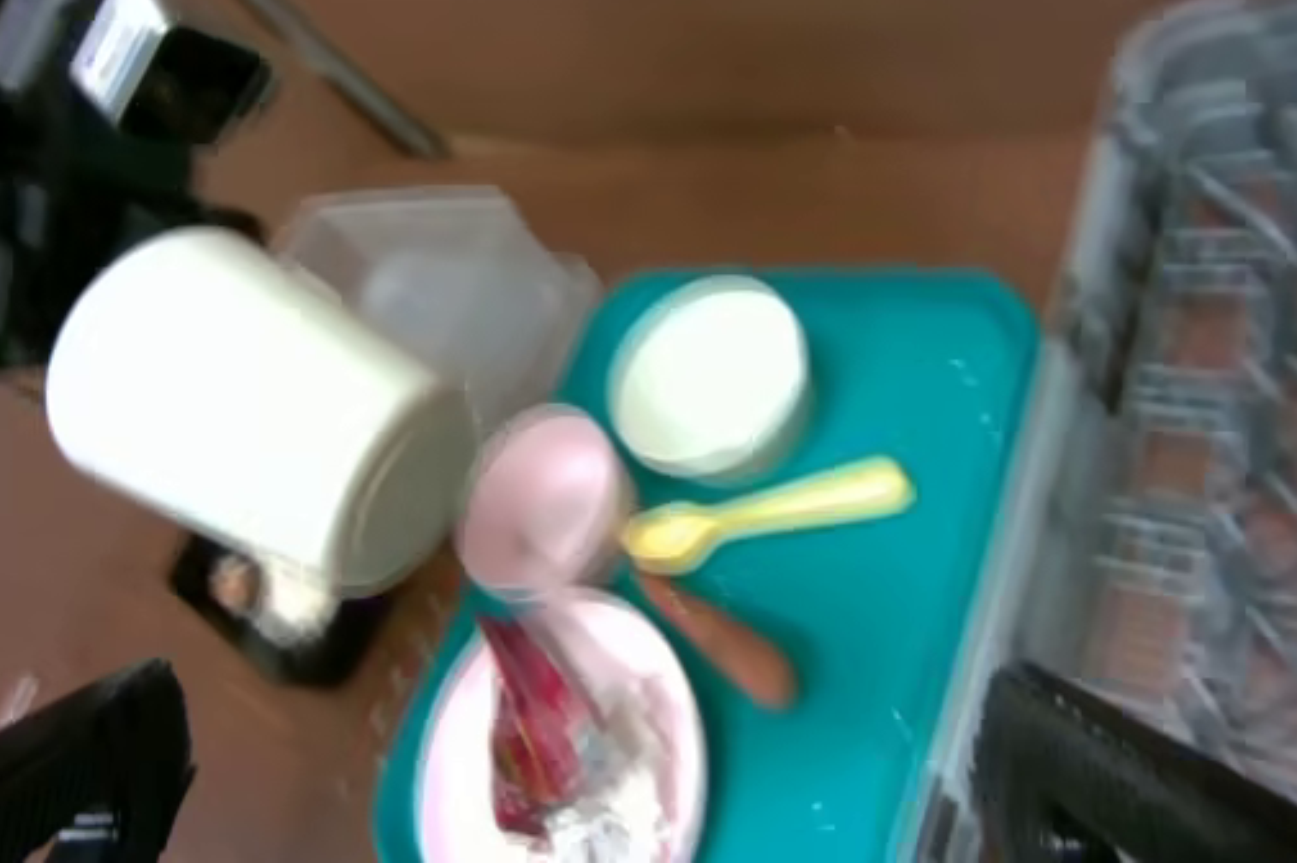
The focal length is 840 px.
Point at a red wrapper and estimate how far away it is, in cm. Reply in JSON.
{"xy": [545, 730], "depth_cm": 42.6}
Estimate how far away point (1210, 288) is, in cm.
37.3
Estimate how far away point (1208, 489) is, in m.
0.339
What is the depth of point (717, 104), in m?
0.630
